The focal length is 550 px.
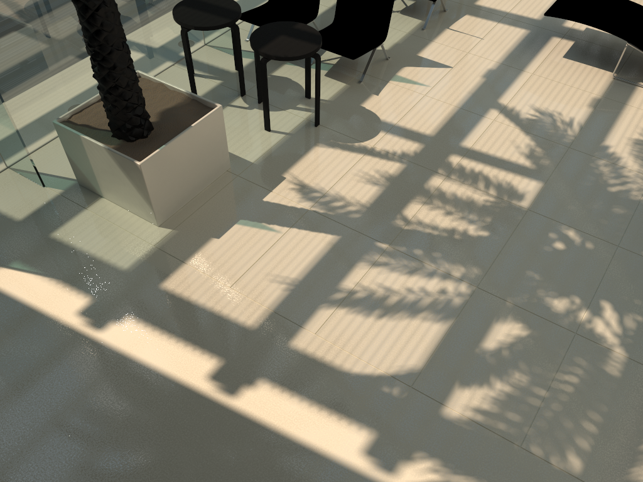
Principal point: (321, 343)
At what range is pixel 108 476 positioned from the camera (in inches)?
136

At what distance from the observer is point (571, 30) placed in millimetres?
6987

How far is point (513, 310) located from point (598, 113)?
3.12 meters

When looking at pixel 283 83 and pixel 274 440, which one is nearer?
pixel 274 440

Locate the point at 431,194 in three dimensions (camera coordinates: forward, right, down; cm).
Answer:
(509, 102, -138)

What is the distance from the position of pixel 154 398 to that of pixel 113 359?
0.48 m

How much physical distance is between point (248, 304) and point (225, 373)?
0.65 metres

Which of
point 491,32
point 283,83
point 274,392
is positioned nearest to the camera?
point 274,392

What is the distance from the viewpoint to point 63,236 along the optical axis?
4.68 metres

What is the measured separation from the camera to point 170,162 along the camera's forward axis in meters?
4.52

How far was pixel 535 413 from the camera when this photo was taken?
3785mm

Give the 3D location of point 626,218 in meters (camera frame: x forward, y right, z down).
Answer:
(4.96, 2.77, -1.13)

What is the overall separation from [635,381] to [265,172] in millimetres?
3625

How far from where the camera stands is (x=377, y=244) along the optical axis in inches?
185

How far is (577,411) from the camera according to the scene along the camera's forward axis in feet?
12.5

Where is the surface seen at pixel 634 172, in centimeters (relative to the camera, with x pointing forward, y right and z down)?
(534, 305, -166)

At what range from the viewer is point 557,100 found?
19.8 feet

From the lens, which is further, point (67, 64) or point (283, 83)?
point (283, 83)

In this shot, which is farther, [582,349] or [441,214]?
[441,214]

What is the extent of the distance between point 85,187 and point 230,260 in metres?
1.67

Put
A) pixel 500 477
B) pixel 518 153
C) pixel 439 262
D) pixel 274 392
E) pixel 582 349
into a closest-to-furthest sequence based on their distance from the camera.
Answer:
pixel 500 477 < pixel 274 392 < pixel 582 349 < pixel 439 262 < pixel 518 153

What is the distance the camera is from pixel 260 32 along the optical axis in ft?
17.1

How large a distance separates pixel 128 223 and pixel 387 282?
2.31 m
